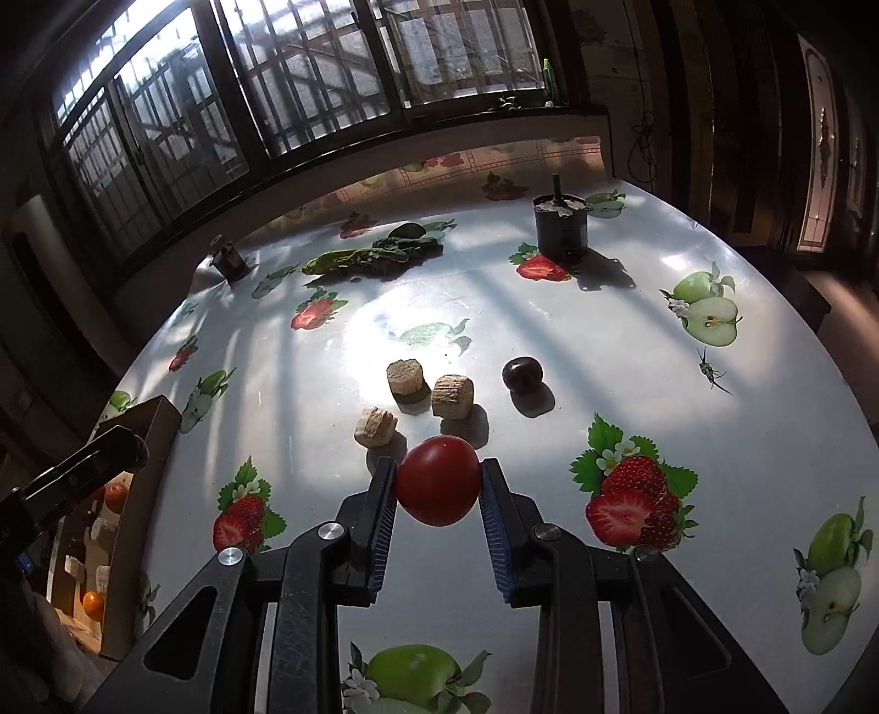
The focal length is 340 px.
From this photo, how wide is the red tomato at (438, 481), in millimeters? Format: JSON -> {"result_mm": 27}
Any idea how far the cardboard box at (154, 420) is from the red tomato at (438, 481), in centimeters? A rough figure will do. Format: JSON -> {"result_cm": 34}
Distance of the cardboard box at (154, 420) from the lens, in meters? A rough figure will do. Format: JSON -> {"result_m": 0.26}
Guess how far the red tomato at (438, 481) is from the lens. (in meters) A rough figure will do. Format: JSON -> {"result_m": 0.10}
